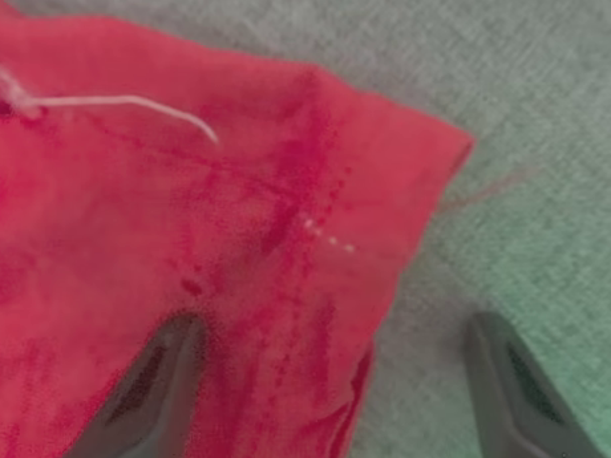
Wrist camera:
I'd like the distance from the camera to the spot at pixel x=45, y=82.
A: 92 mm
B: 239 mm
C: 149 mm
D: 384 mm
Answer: A
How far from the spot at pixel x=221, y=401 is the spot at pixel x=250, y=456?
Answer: 9 mm
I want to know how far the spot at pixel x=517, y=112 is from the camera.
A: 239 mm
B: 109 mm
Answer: B
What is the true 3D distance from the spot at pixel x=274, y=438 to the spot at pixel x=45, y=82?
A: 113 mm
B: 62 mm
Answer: B
